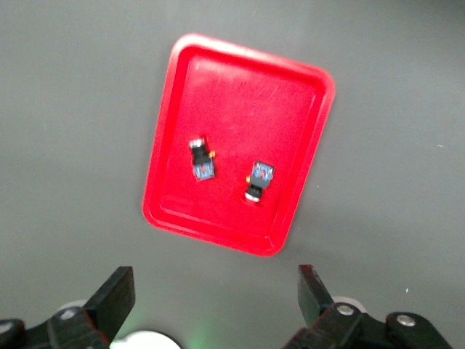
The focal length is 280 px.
The red tray is approximately 26.3cm in width.
